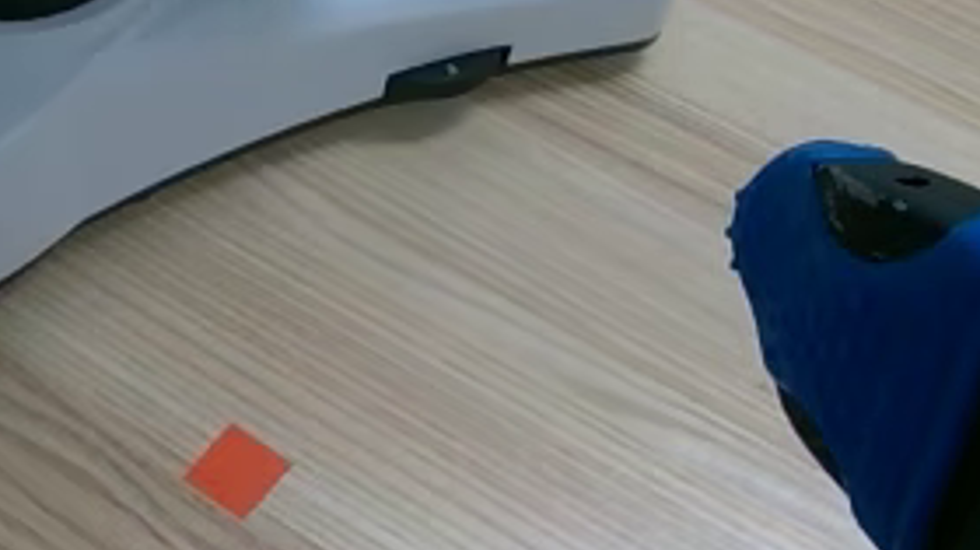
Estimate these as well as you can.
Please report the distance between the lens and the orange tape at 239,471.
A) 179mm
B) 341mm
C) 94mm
B
